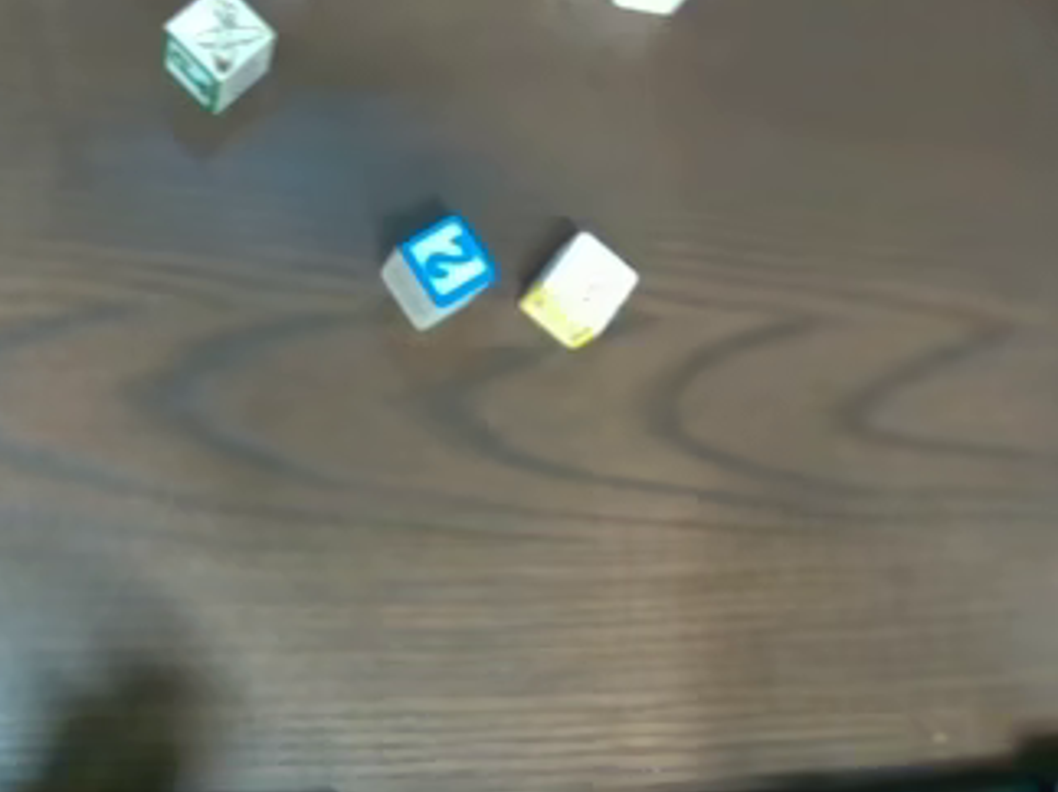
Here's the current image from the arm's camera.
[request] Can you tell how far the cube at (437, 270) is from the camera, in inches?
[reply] approximately 16.0 inches
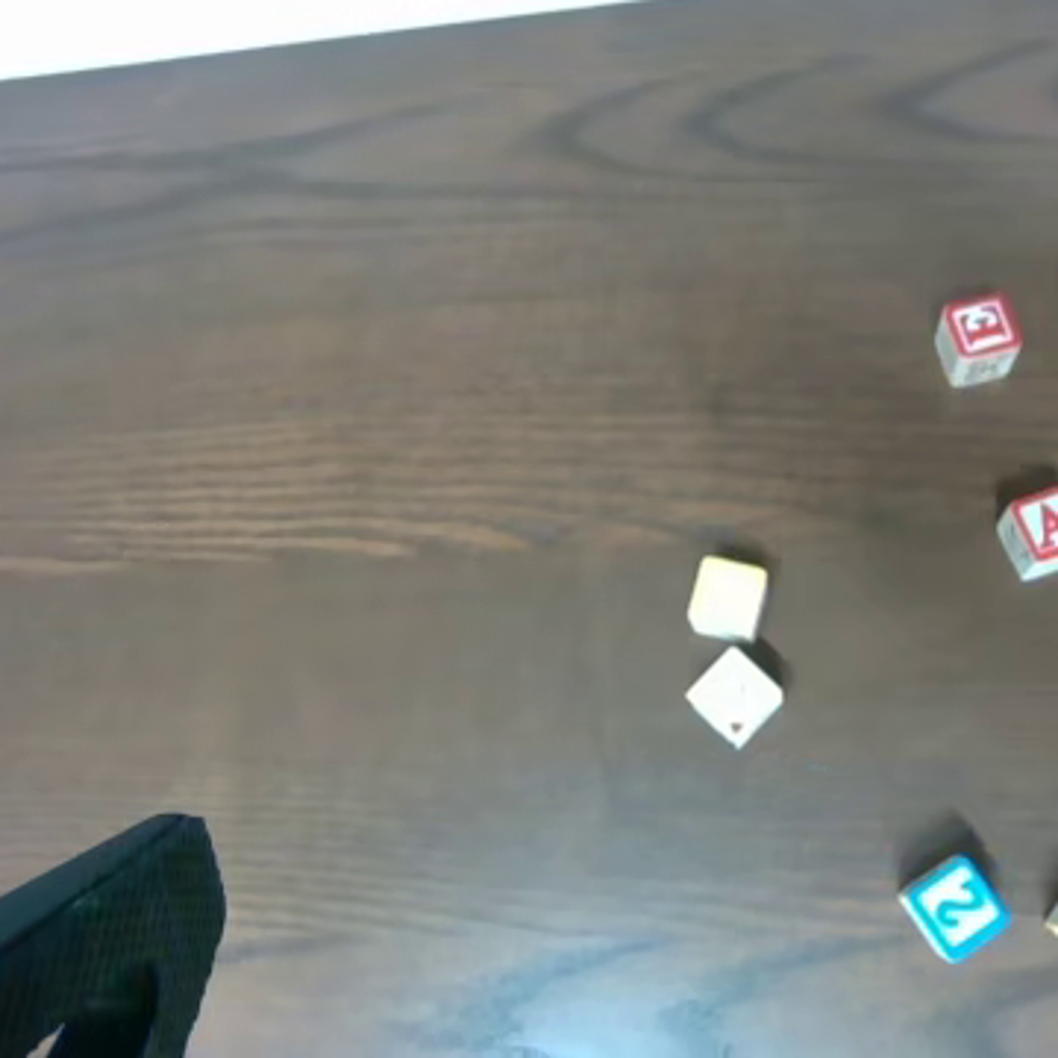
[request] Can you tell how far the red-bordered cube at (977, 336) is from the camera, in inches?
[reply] approximately 17.7 inches
